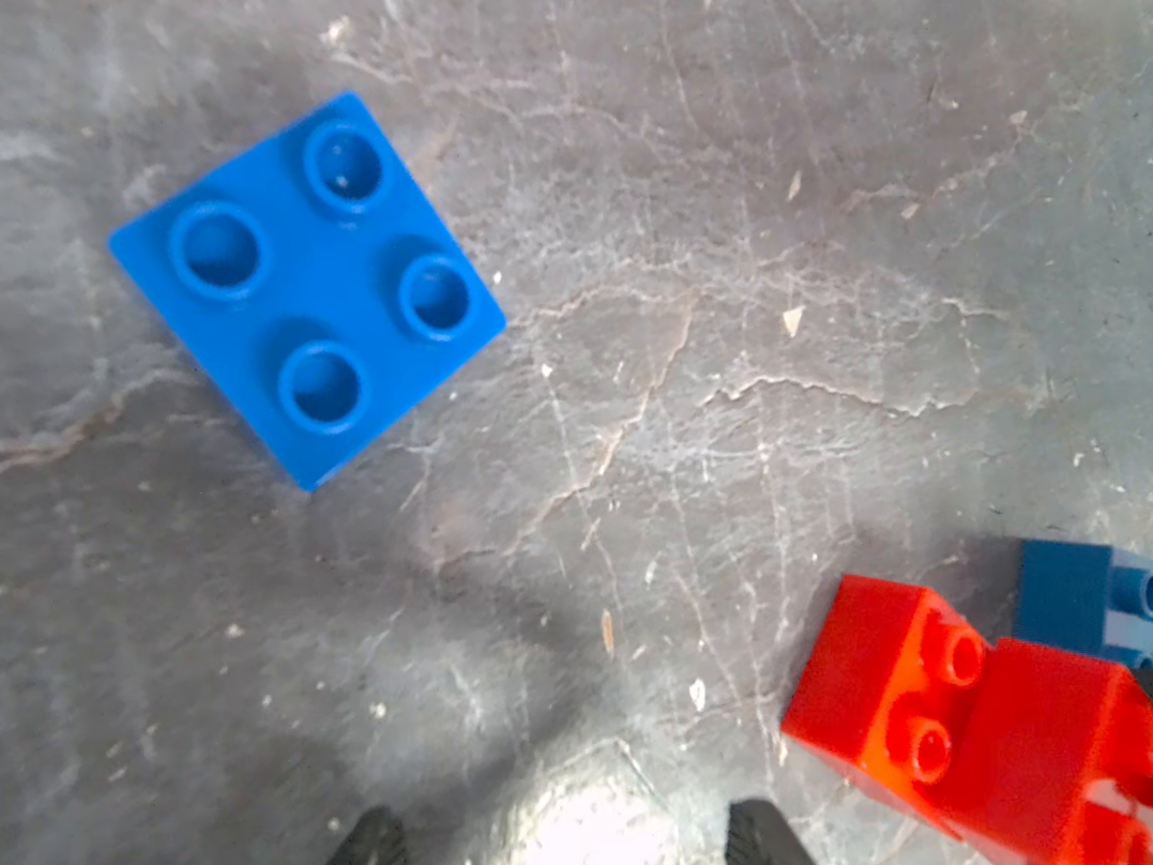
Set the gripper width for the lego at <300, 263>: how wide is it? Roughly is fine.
Width-wise, the lego at <300, 263> comes in at 3 cm.

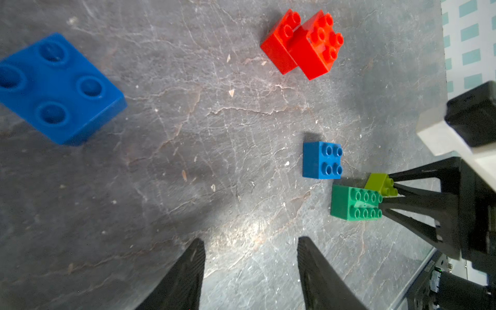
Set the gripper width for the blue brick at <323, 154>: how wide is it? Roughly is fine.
Width-wise, the blue brick at <323, 154> comes in at 4 cm.

